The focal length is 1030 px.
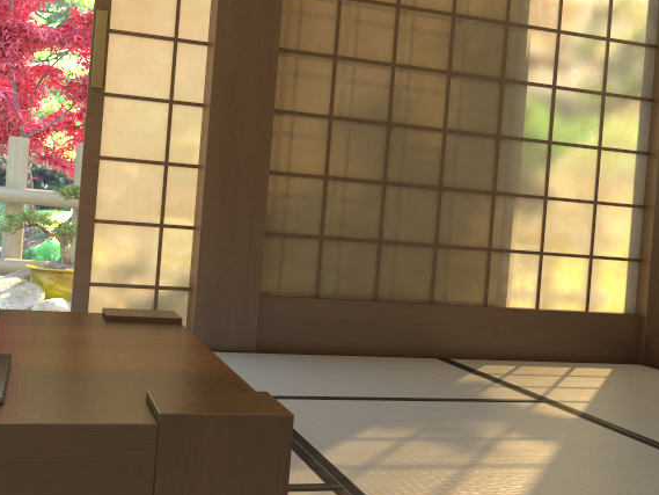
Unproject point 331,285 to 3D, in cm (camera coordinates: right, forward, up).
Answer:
(1, 431, -16)

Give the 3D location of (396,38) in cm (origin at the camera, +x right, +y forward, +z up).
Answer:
(28, 432, 88)

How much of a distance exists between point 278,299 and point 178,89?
0.94 meters

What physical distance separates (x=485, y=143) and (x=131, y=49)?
60.3 inches

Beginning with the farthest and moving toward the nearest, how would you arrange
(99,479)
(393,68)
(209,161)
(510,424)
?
(393,68) > (209,161) > (510,424) > (99,479)

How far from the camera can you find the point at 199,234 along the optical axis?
406 centimetres

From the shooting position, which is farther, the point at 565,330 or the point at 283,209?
the point at 565,330

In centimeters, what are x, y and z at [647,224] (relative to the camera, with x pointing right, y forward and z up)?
(147, 463, 11)

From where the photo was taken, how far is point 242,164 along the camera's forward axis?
13.4 ft

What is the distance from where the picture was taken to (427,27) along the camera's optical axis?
4.36 metres

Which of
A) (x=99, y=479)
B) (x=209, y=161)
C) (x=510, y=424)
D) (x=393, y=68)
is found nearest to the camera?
(x=99, y=479)

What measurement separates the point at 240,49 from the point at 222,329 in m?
1.10

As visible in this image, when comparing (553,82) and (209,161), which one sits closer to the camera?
(209,161)

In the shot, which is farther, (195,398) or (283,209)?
(283,209)

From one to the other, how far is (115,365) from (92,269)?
291 cm

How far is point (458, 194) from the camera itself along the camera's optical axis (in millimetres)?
4436

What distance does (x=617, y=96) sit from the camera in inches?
182

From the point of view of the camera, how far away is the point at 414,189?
438cm

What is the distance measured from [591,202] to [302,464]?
2705mm

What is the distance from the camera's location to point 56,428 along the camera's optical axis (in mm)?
970

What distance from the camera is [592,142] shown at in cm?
459

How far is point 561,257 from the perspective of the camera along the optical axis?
15.0 ft

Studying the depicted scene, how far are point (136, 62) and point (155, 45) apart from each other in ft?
0.34
